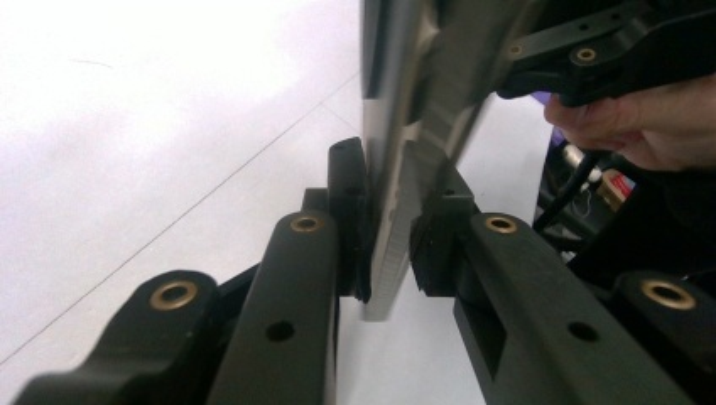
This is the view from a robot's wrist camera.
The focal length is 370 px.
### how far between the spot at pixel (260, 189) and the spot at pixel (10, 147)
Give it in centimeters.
11.9 cm.

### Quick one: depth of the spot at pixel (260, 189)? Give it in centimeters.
22.1 cm.

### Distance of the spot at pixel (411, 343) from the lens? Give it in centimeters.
20.8 cm.

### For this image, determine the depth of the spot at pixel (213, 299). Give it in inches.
2.5 in.

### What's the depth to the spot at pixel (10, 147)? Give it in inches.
6.9 in.

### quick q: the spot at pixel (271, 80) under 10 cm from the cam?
No.

